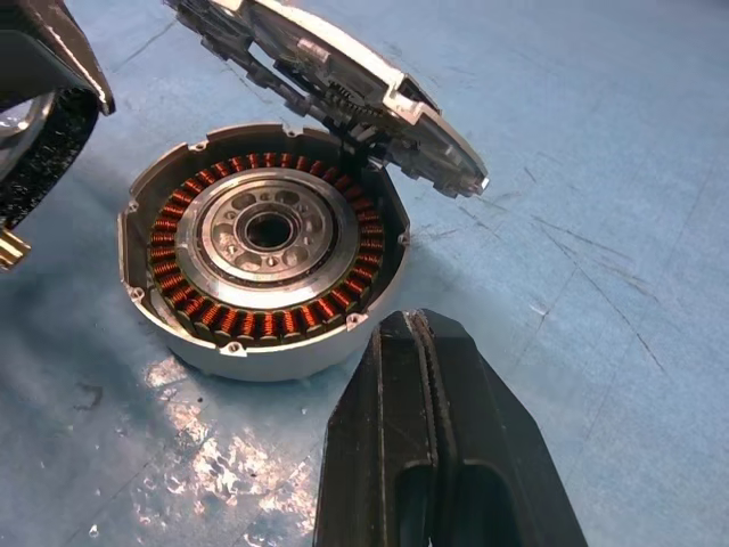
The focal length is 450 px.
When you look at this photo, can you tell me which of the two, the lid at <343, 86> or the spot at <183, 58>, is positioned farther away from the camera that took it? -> The spot at <183, 58>
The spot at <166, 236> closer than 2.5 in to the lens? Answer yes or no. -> No
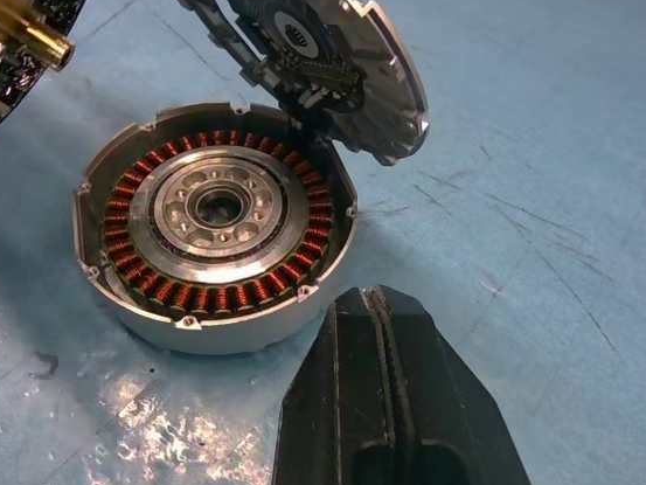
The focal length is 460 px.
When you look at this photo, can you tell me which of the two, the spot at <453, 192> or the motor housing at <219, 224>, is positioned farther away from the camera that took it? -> The spot at <453, 192>
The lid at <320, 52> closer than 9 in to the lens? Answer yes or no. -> Yes
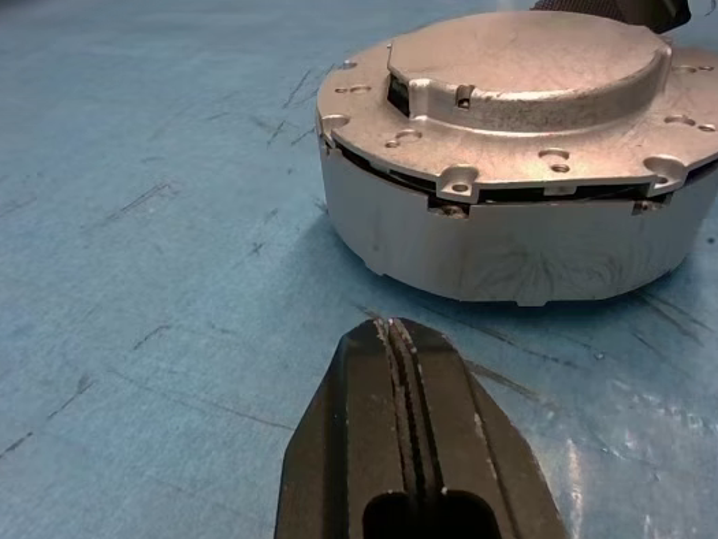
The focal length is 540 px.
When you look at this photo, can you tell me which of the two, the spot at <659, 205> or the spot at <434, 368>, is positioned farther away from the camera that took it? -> The spot at <659, 205>
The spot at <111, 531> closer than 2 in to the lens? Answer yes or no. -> No
